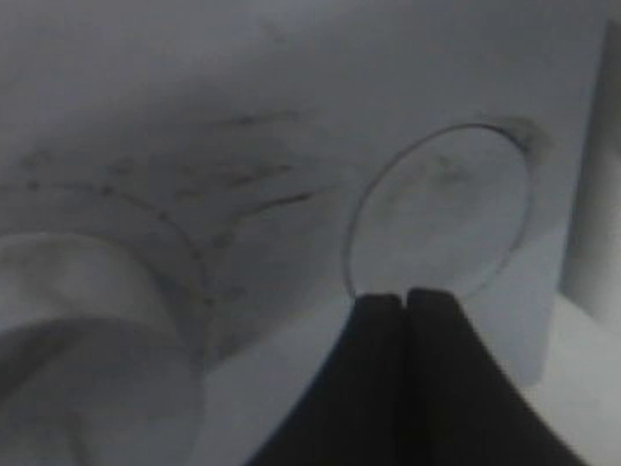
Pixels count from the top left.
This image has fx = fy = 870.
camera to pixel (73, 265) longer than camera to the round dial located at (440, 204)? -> No.
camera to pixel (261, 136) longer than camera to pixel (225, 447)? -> No.
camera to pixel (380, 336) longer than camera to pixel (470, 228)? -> No.
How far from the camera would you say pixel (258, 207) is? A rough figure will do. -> About 5 inches.
